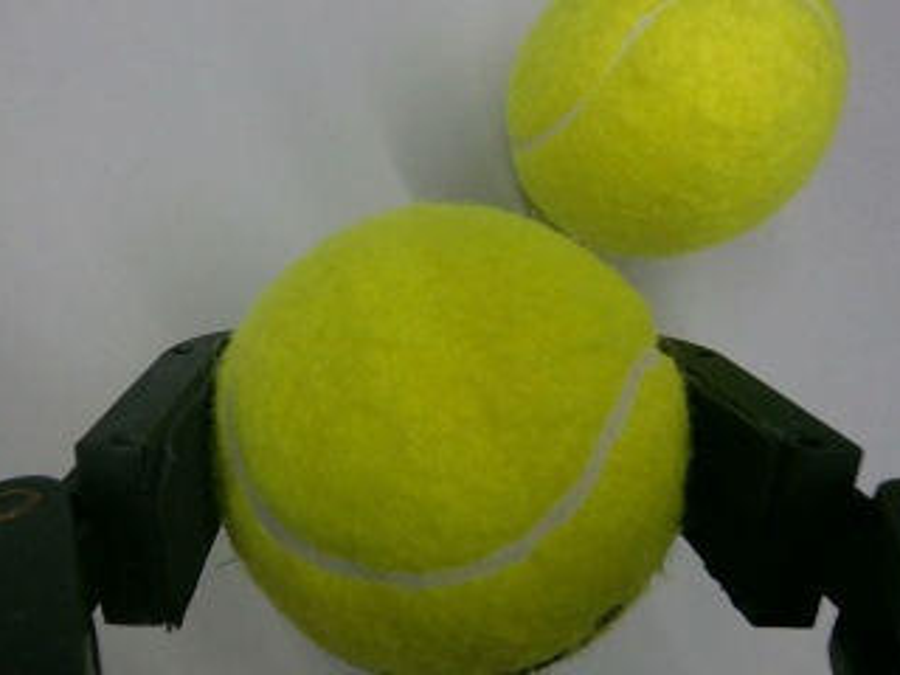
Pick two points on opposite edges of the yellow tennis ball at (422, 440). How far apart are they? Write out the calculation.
Physical span ≈ 5.8 cm
Edges: (220, 440), (684, 440)
Span in the image = 684 - 220 = 464 px
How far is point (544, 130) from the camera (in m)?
0.131
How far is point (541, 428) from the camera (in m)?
0.067
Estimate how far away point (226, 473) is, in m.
0.078
